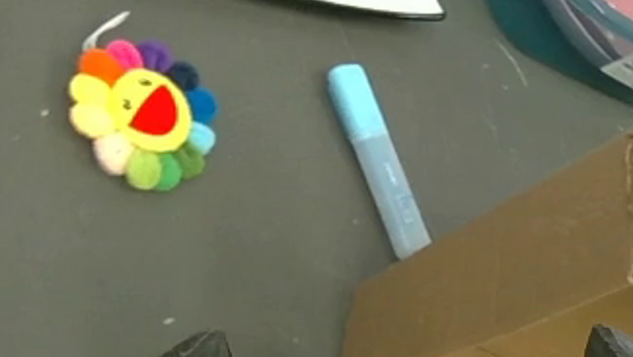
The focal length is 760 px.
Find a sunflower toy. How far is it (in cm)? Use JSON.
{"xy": [145, 112], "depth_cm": 34.2}
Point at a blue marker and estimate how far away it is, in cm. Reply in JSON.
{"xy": [353, 92], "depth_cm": 42.7}
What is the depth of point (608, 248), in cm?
25.7
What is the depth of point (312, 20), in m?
0.452
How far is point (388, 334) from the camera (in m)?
0.352
